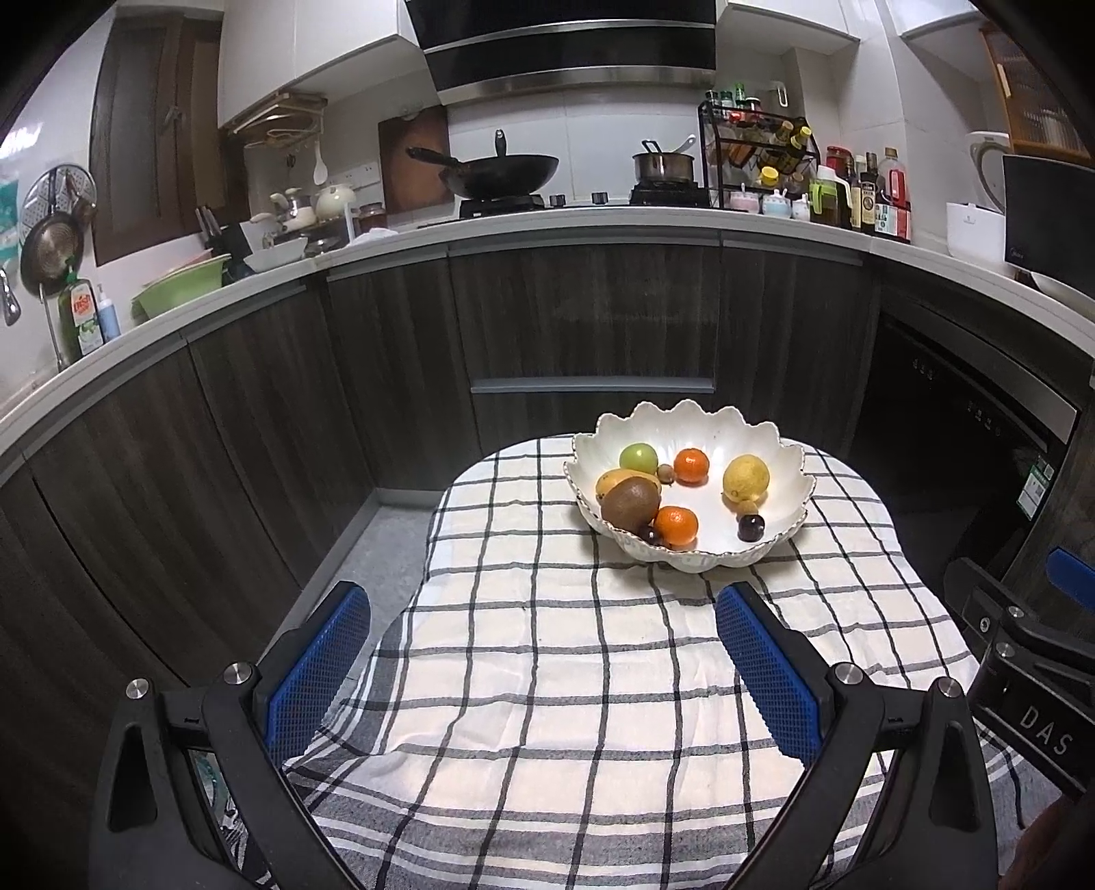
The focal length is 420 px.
1. If the wok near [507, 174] slid steadily leftward across the picture while the lemon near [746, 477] stayed put, would their side-to-side gap shrink at first?
(1) yes
(2) no
2
2. Which way, right or left in the image, would the wok be shoved if the lemon were pushed straight into it?
(1) left
(2) right
1
